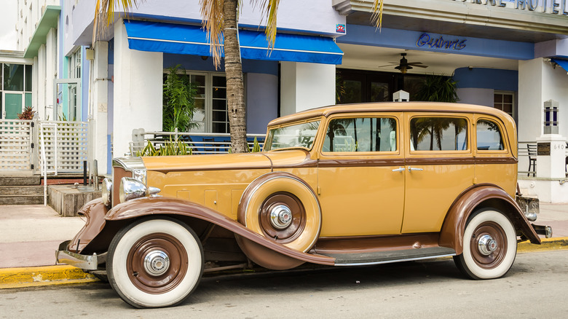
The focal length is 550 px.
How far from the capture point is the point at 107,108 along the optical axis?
13.6m

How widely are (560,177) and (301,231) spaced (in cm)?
1091

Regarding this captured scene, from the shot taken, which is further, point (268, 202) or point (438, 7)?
point (438, 7)

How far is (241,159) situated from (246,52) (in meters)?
6.45

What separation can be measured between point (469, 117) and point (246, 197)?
2.70 metres

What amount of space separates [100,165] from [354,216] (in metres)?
9.52

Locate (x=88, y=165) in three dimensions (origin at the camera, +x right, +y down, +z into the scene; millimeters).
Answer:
(-4775, 151, 13344)

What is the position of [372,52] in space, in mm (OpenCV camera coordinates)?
(2437, -2958, 15047)

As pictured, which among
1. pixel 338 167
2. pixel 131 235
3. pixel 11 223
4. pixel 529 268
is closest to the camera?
pixel 131 235

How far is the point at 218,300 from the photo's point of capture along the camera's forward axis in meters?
4.98

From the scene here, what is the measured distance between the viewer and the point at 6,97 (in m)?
28.2

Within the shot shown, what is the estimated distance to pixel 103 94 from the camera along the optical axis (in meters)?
13.6

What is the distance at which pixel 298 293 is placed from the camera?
533 cm

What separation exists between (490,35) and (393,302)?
11.7 metres

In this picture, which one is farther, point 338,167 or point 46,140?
point 46,140

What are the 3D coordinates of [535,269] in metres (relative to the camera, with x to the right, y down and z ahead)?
(3.00, 1.31, 6.51)

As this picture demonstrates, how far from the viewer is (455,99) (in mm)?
17609

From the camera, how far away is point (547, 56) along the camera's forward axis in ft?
50.0

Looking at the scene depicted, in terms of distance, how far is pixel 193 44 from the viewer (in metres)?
10.9

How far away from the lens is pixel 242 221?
16.7 feet

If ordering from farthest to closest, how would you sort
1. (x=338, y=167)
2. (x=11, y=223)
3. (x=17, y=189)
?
(x=17, y=189)
(x=11, y=223)
(x=338, y=167)

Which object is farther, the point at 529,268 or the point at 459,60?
the point at 459,60

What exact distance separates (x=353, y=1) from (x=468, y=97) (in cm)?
727
